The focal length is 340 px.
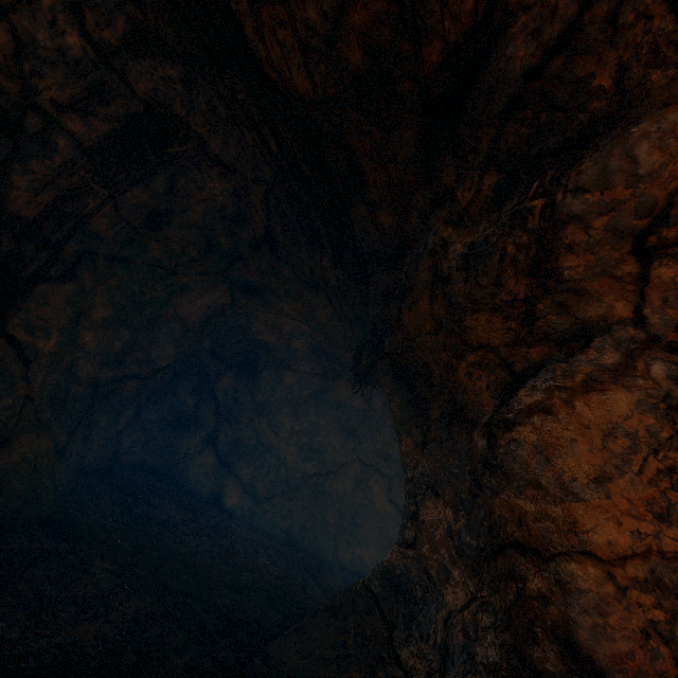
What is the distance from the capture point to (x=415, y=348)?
141 inches

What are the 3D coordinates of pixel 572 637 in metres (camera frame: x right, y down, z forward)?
(1.10, 1.41, 1.60)

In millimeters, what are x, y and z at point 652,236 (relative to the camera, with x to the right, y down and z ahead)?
(1758, -574, 1904)

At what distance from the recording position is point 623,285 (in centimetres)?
200

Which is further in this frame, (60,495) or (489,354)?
(60,495)

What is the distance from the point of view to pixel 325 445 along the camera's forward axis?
9711 mm

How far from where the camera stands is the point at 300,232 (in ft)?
18.1

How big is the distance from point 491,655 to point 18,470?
493cm

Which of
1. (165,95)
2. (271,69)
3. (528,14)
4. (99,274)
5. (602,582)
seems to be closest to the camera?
(602,582)

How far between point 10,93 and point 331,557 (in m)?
9.33

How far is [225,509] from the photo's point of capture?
340 inches

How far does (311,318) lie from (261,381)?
109 inches

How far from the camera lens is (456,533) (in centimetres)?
334

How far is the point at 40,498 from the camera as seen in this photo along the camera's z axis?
4062mm

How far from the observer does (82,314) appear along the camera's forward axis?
500cm

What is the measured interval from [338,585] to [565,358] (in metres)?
6.45

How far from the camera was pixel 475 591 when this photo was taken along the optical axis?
9.04 ft

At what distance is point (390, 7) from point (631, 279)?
2.27m

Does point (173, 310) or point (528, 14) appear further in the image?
point (173, 310)

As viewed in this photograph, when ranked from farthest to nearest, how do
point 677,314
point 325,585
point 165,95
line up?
point 325,585 → point 165,95 → point 677,314

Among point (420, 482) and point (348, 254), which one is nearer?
point (420, 482)

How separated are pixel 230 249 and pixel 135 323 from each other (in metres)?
2.29

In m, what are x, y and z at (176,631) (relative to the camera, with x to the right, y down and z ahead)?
(-1.56, 2.82, 3.26)
